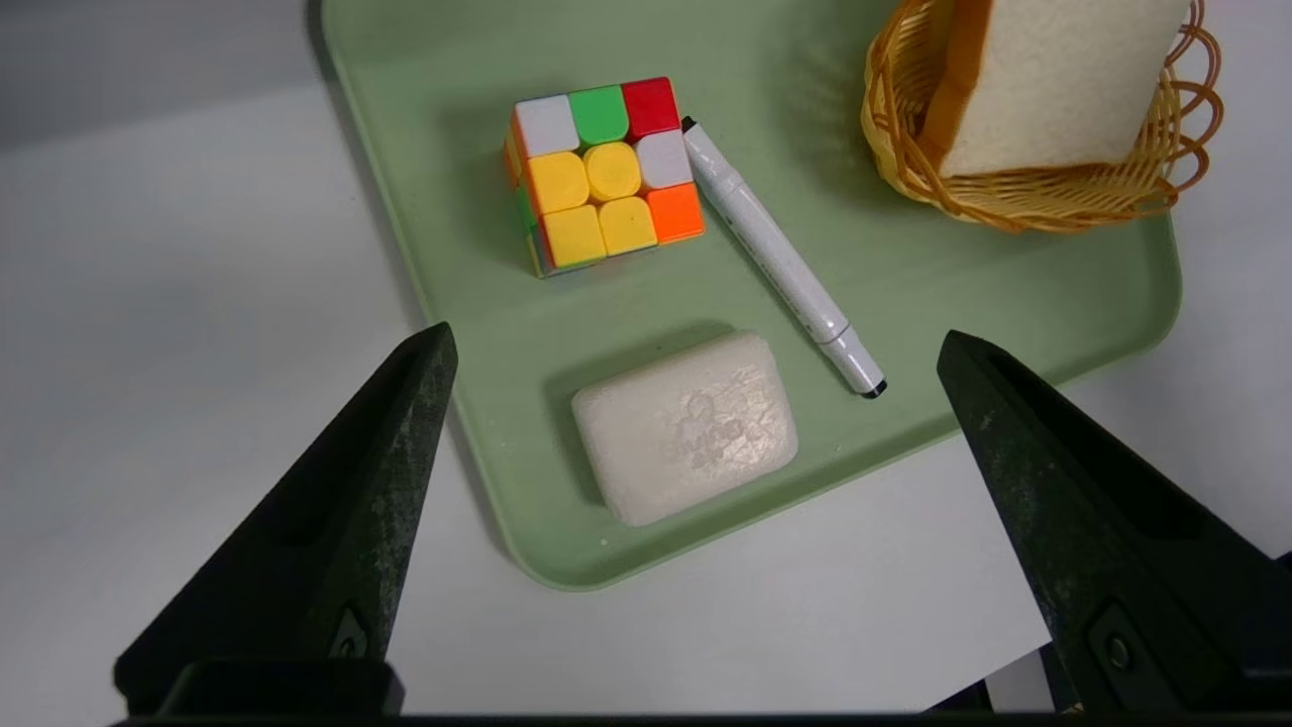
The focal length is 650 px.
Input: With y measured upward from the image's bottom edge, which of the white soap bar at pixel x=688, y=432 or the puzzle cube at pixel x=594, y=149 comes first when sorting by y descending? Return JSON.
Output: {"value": "the puzzle cube"}
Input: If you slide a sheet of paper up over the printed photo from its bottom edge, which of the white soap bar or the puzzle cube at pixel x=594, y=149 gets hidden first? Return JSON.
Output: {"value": "the white soap bar"}
